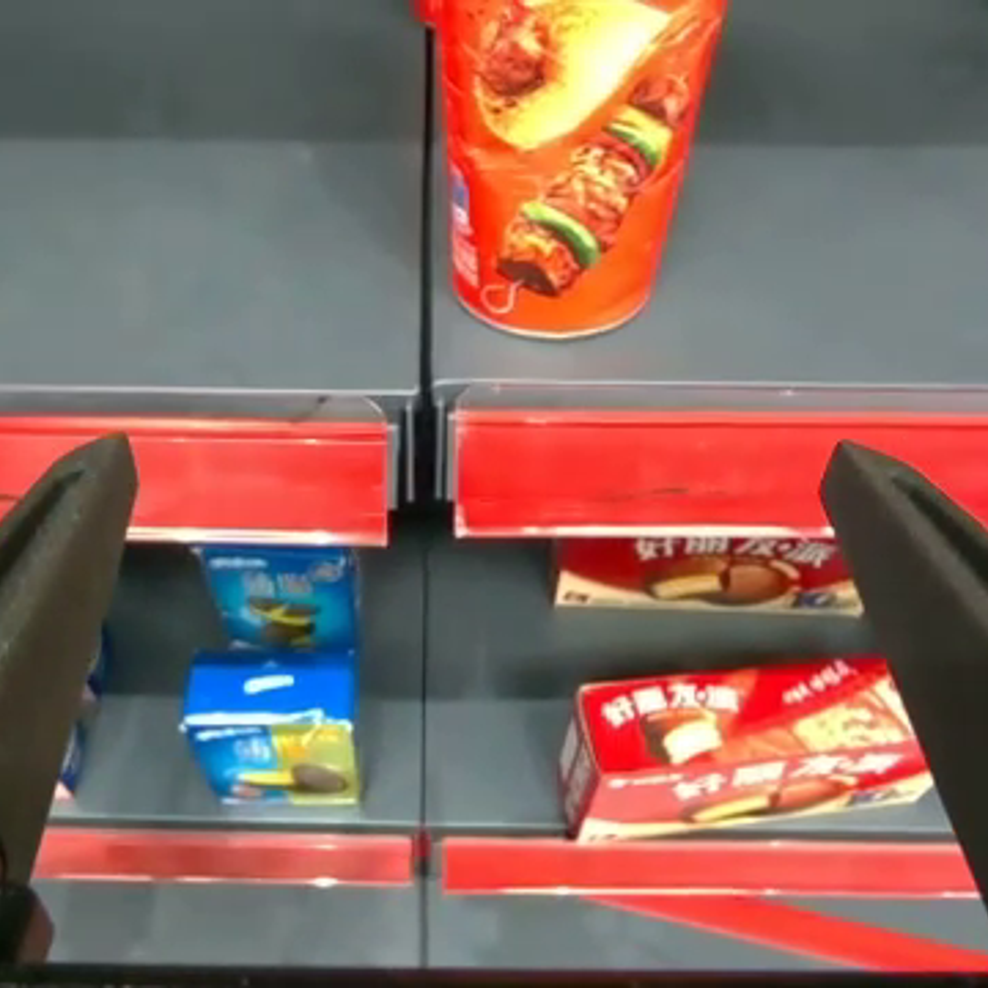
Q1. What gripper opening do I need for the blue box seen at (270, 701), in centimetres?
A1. 9.3 centimetres.

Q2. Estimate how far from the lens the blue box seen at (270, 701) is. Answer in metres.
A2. 0.493 metres.

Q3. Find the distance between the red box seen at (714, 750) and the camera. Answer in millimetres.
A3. 492 millimetres.

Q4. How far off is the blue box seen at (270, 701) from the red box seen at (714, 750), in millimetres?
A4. 247 millimetres.

